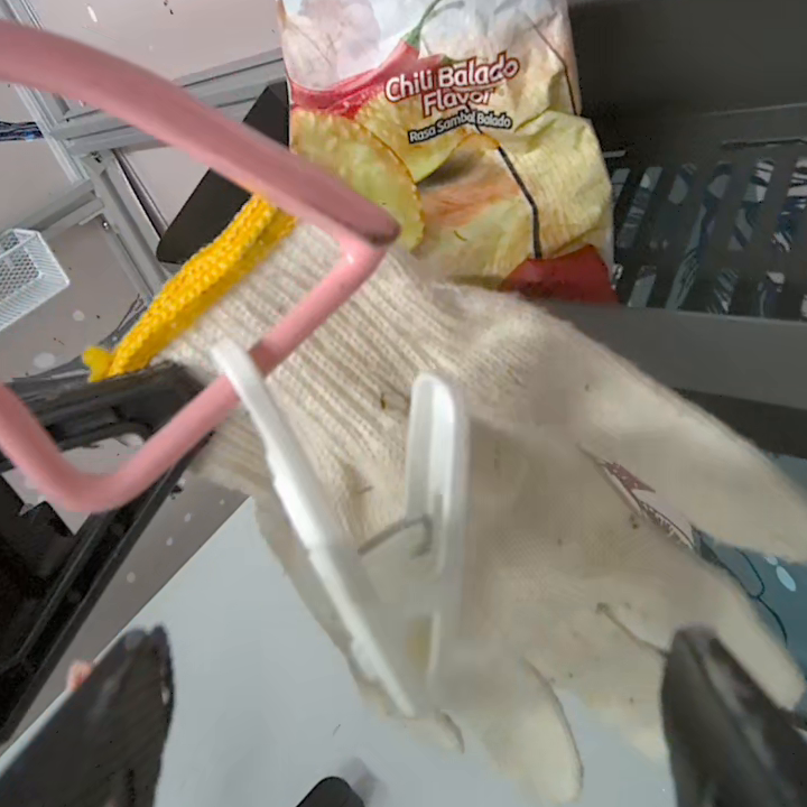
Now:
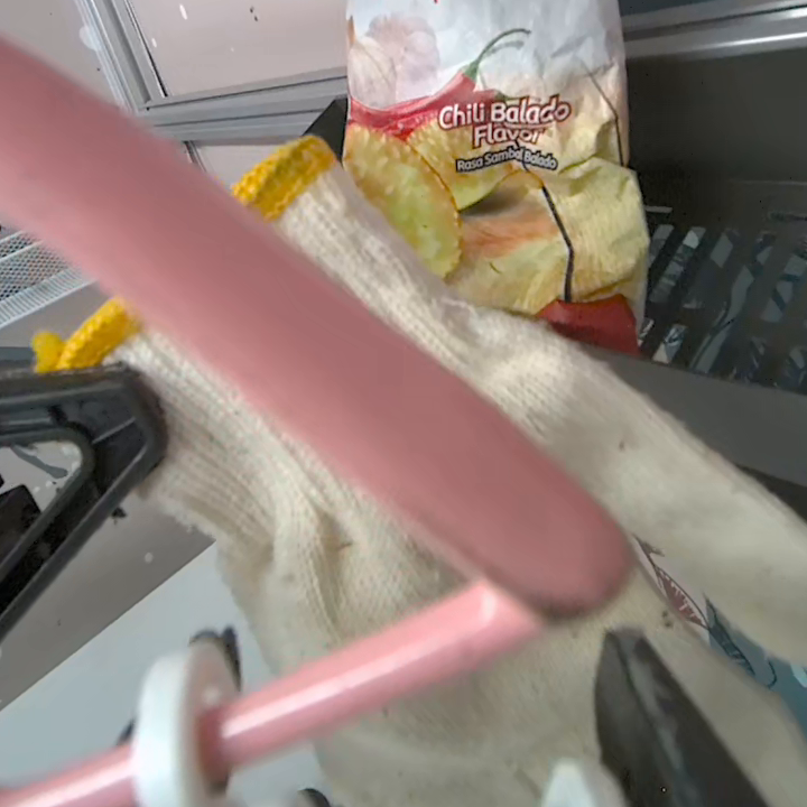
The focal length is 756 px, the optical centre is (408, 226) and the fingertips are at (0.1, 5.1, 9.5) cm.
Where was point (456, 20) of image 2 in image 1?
out of view
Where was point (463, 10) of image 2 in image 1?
out of view
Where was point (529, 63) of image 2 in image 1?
[472, 22]
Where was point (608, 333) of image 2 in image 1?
[582, 285]
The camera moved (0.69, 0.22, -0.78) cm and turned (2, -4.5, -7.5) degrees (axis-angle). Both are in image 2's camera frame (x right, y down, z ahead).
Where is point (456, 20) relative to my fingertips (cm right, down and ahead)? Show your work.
Match in image 1: out of view, so can't triangulate
Estimated depth ≈ 25.9 cm
Right of the camera ≈ 1.7 cm
Down from the camera ≈ -6.6 cm
From the fingertips = (right, down, depth) − fingertips = (1.7, -6.6, 25.9) − (0.1, 5.1, 9.5) = (1.6, -11.7, 16.4) cm
Between the fingers? no
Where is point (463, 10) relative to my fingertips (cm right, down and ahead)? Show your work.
Match in image 1: out of view, so can't triangulate
Estimated depth ≈ 25.7 cm
Right of the camera ≈ 1.9 cm
Down from the camera ≈ -6.9 cm
From the fingertips = (right, down, depth) − fingertips = (1.9, -6.9, 25.7) − (0.1, 5.1, 9.5) = (1.8, -12.0, 16.2) cm
Between the fingers? no
